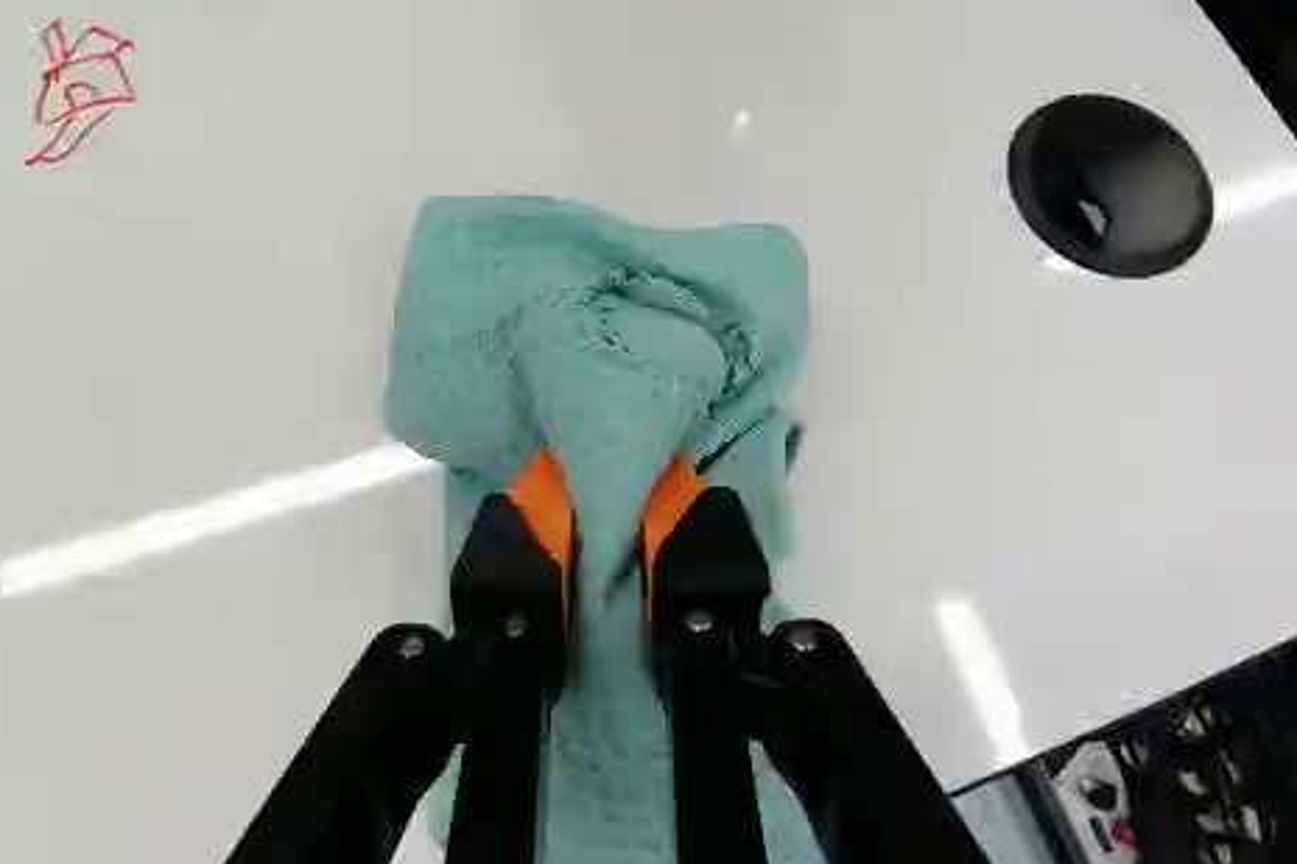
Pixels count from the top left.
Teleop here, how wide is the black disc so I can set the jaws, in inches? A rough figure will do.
4 inches
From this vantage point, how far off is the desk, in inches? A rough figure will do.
11 inches
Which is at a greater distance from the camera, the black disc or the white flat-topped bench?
the black disc
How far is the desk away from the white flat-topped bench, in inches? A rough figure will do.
6 inches
